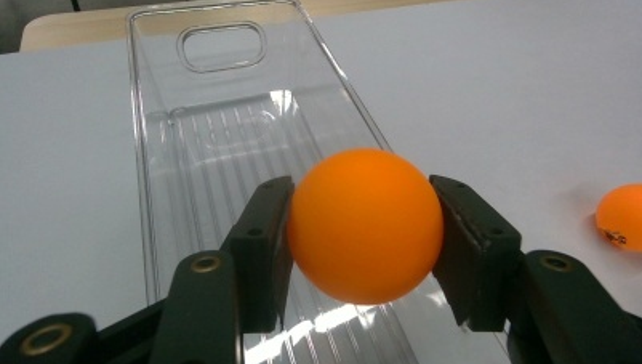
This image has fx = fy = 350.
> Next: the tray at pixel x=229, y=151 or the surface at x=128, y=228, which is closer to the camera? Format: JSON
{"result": "surface at x=128, y=228"}
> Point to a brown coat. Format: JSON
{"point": null}
